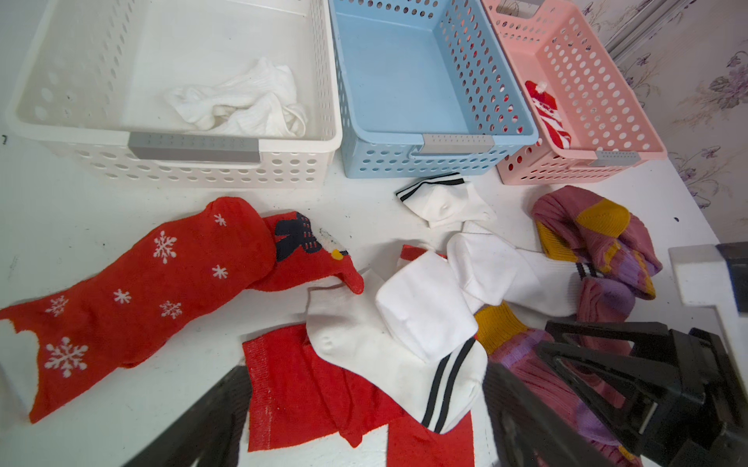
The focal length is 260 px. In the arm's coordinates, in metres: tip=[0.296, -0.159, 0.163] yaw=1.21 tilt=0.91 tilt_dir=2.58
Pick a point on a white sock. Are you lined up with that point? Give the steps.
White sock: pixel (351, 339)
Where the gripper would land, going straight down: (329, 365)
Gap right in the picture ~ 0.019 m
Gap up in the picture ~ 0.019 m
Picture right, in the arm's axes = (cos(yaw), sin(yaw)) = (cos(1.21), sin(1.21)) = (0.353, 0.936)
Picture up, in the arm's axes = (-sin(yaw), cos(yaw)) = (-0.936, 0.353)
Move = gap right * picture right + gap up * picture up = 0.019 * (0.353, 0.936) + 0.019 * (-0.936, 0.353) = (-0.011, 0.024) m
Goal = tip + move = (0.296, -0.159) + (-0.011, 0.024) = (0.285, -0.135) m
Length of the move = sqrt((-0.011)**2 + 0.024**2) = 0.026 m
Lined up (within 0.02 m)? 0.026 >= 0.02, so no
